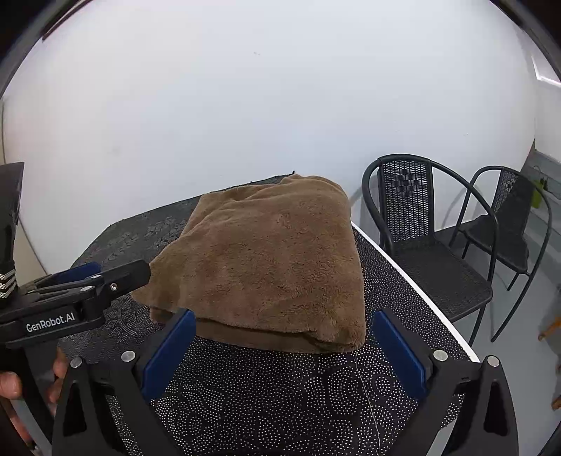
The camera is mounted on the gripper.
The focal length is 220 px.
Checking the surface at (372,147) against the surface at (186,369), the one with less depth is the surface at (186,369).
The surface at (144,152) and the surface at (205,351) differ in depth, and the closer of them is the surface at (205,351).
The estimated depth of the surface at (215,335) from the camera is 172 millimeters.
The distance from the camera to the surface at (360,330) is 141 millimeters.
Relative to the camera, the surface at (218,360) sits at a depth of 168 millimeters.
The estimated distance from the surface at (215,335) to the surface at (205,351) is 25 millimeters.
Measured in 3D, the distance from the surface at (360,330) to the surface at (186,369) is 154 millimeters.
